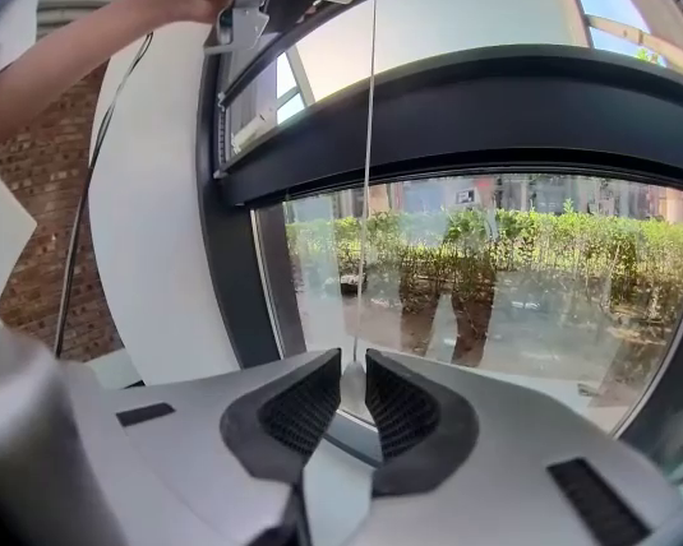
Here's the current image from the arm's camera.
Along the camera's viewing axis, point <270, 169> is 0.262 metres out.
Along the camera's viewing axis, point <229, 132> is 0.337 metres out.
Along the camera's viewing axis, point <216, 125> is 0.320 metres out.
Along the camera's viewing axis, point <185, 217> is 0.367 metres out.
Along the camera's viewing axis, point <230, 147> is 0.350 metres out.
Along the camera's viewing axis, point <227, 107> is 0.316 metres out.
